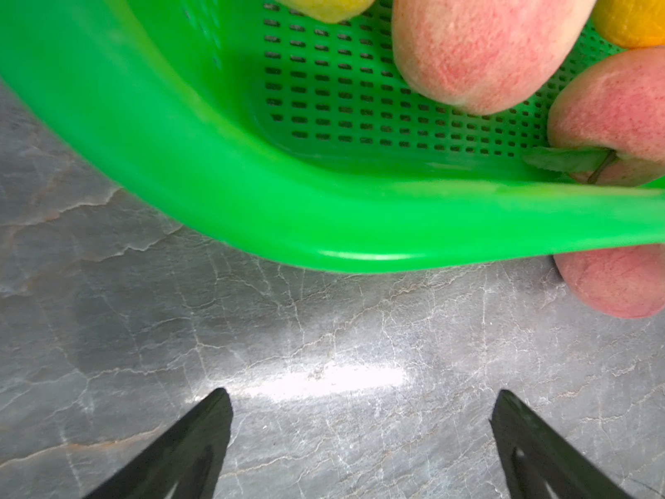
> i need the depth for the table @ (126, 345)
around 125 millimetres
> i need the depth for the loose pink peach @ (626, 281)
around 145 millimetres
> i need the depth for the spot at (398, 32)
around 112 millimetres
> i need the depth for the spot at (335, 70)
around 138 millimetres
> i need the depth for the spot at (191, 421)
around 84 millimetres
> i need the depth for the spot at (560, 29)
around 94 millimetres
